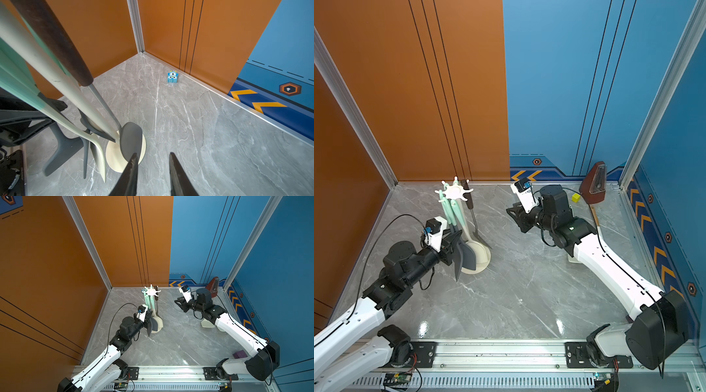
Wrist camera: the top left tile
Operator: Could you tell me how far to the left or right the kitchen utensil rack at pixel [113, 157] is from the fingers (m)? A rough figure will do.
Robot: left by 0.14
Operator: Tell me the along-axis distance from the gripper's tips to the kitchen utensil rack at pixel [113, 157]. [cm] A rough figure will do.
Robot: 18
